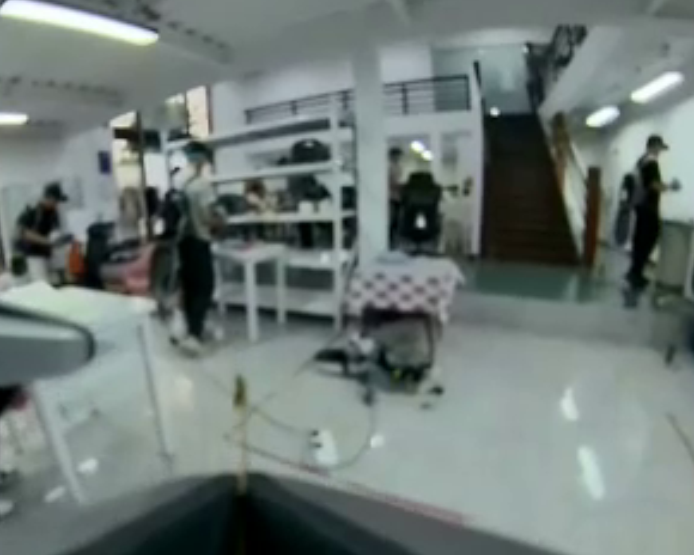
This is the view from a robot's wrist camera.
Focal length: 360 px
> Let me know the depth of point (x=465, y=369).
251.3 cm, roughly.
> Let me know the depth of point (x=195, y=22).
277.0 cm, roughly.
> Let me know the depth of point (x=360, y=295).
261.4 cm, roughly.
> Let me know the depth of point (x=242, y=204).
354.6 cm, roughly.
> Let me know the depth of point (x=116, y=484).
121.9 cm, roughly.
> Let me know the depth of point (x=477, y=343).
296.3 cm, roughly.
